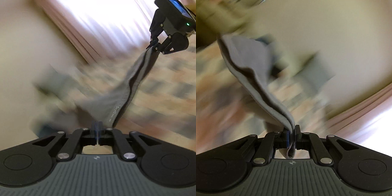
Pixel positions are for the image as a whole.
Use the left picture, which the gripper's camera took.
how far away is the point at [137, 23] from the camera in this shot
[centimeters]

It's about 142.9 cm away.

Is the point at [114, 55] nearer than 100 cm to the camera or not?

No

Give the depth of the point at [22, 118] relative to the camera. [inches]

Approximately 42.4 in.

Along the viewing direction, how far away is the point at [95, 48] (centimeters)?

I'd say 200.3 cm.

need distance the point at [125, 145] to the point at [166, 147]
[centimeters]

About 3.0 cm.

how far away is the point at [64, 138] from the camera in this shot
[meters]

Close to 0.090 m.

